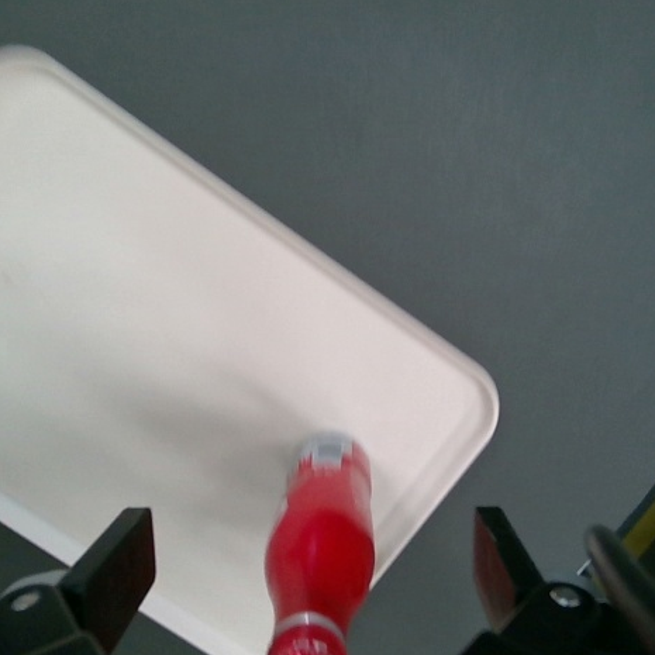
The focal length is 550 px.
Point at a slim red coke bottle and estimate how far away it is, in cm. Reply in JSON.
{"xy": [323, 552], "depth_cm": 22.9}
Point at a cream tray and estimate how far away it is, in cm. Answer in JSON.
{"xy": [96, 358], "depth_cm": 33.8}
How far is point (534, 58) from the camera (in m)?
0.312
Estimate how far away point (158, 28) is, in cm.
31.1
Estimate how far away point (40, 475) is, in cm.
34.9
